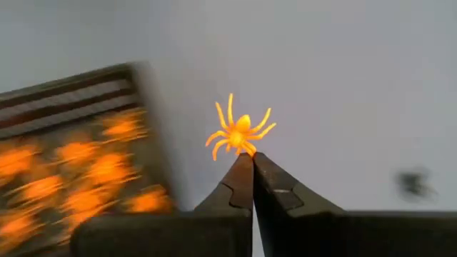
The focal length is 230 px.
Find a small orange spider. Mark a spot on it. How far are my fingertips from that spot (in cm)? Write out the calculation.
Where the fingertips would meet: at (250, 167), depth: about 10.9 cm
Small orange spider: at (124, 130), depth: about 18.2 cm
Forward = object depth - fingertip depth = 18.2 - 10.9 = 7.3 cm
Right of the fingertips: about -9.2 cm
Down from the fingertips: about -1.6 cm
Total distance = sqrt(forward^2 + right^2 + down^2) = sqrt(7.3^2 + (-9.2)^2 + (-1.6)^2) = 11.9 cm
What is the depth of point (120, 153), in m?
0.18
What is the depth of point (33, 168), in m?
0.17
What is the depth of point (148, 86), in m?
0.20
